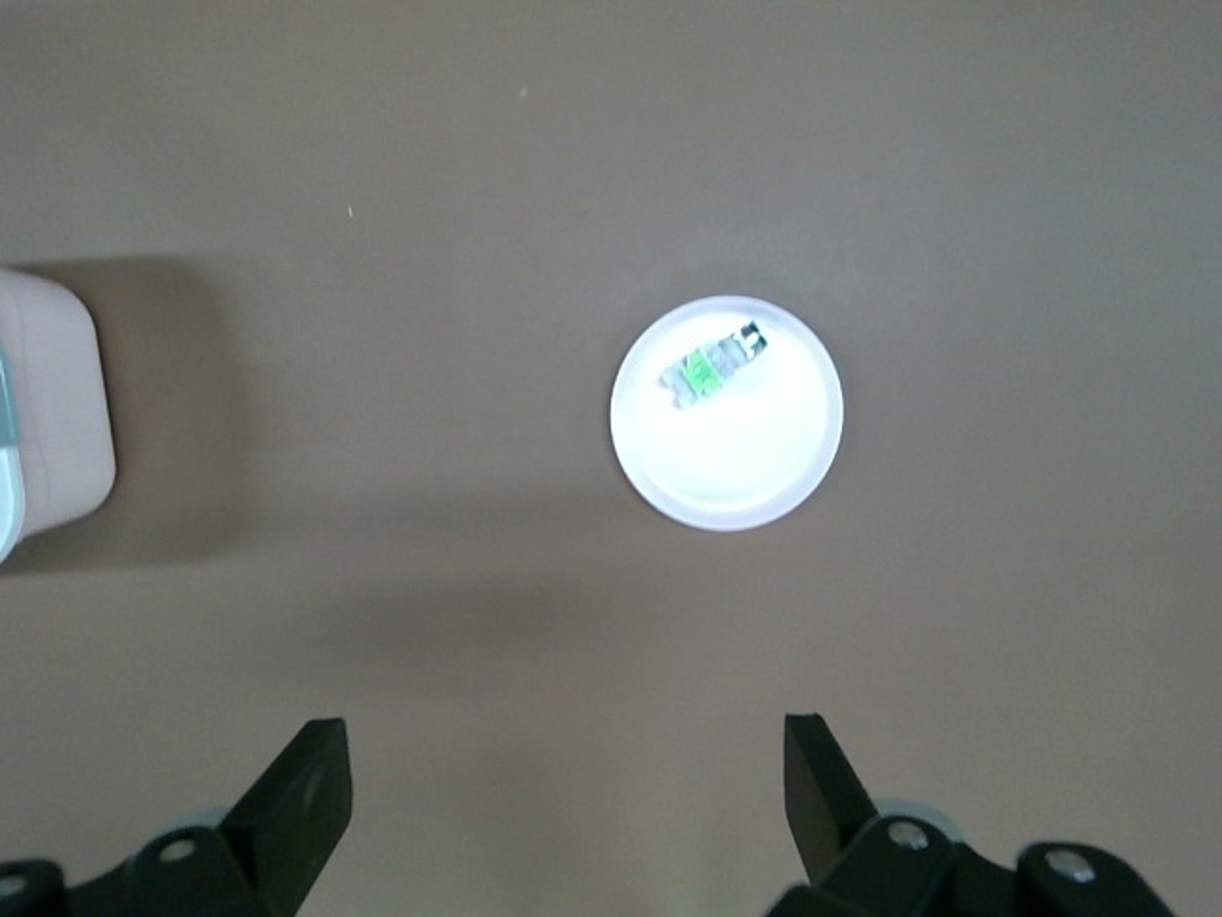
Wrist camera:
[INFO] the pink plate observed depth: 60 cm
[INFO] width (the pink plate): 19 cm
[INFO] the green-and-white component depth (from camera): 57 cm
